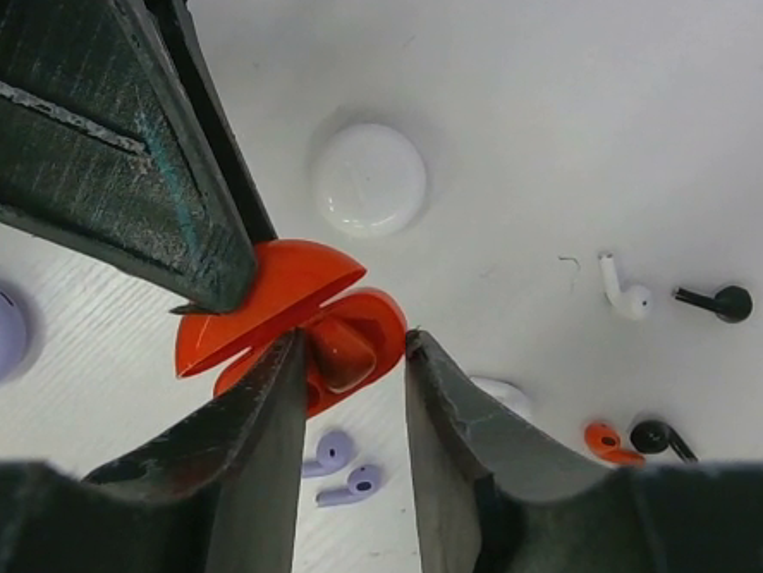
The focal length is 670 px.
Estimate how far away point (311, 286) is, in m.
0.138
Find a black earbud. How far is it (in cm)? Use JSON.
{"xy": [717, 303], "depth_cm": 29.2}
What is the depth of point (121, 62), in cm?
13.2
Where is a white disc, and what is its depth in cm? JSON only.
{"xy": [368, 181], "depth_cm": 28.8}
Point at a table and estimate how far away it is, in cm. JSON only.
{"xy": [588, 59], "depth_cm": 30.0}
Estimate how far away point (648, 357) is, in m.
0.302
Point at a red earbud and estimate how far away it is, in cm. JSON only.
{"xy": [342, 355], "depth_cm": 15.1}
